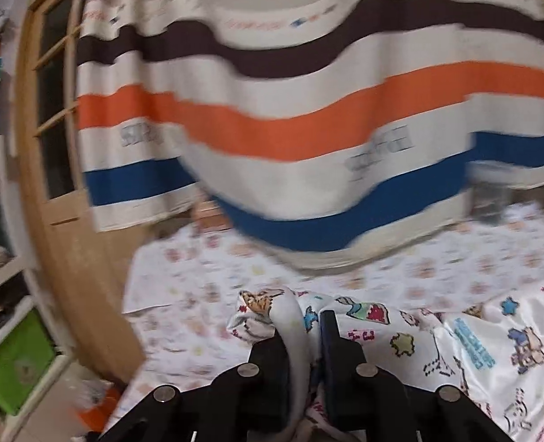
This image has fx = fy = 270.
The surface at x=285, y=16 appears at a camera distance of 332 mm.
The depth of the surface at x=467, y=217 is 405 mm.
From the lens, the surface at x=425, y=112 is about 319 mm away.
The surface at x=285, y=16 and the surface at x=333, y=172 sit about 266 mm from each other.
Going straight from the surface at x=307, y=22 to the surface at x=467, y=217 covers 431 mm.
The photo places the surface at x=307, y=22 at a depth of 328 mm.
